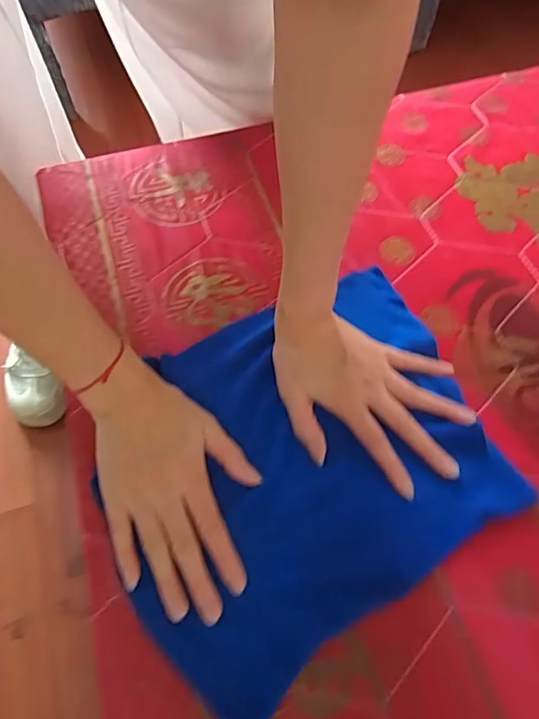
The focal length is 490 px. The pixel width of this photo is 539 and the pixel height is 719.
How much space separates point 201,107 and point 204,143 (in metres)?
0.124

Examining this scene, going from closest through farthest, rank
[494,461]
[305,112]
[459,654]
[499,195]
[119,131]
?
[305,112]
[459,654]
[494,461]
[499,195]
[119,131]

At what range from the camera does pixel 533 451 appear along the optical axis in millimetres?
426

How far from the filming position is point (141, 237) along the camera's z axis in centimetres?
51.4

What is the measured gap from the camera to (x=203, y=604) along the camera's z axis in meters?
0.343

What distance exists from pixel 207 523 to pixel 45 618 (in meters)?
0.445

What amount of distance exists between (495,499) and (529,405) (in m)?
0.101

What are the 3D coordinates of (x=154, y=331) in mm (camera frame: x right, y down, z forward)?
(-109, -27, 458)

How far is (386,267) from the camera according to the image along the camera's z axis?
51.3cm

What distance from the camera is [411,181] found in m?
0.573

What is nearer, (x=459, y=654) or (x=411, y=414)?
(x=459, y=654)

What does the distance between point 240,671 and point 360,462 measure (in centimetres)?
16.8

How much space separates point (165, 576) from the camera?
0.348 m

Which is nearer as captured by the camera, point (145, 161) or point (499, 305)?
point (499, 305)

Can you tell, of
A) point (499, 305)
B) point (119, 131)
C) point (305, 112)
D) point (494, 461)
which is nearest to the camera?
point (305, 112)

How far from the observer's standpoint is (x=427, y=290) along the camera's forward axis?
1.636ft

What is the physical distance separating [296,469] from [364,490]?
0.055 m

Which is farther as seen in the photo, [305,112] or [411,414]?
[411,414]

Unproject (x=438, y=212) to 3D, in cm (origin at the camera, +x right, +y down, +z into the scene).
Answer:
(18.6, -16.2, 54.6)

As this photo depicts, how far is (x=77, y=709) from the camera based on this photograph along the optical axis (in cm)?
60.7

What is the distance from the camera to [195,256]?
503mm

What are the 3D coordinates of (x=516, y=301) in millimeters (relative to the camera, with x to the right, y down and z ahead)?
(241, -57, 490)

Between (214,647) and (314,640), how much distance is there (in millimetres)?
67
